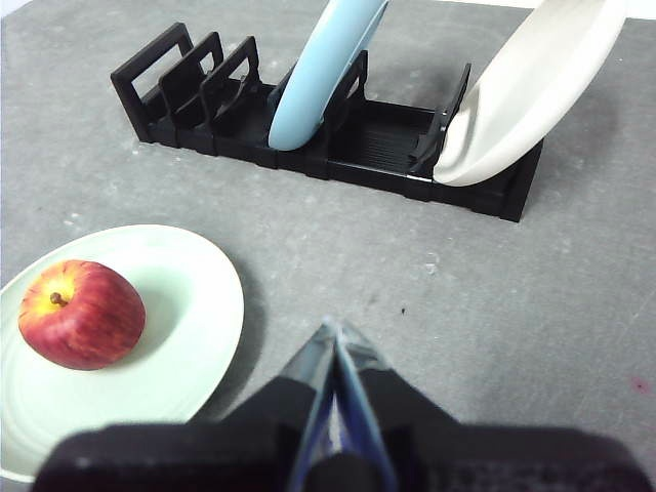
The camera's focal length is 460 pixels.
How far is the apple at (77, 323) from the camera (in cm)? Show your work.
Actual size ~ 6.6 cm
Edges: (58, 363), (106, 267)
Size in pixels = sqrt((106 - 58)**2 + (363 - 267)**2) = 107 px
Depth = focal length * actual size / size in pixels = 460 * 6.6 / 107 = 28.4 cm
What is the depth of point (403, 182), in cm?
41.4
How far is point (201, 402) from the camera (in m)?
0.286
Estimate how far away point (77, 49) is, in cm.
65.7
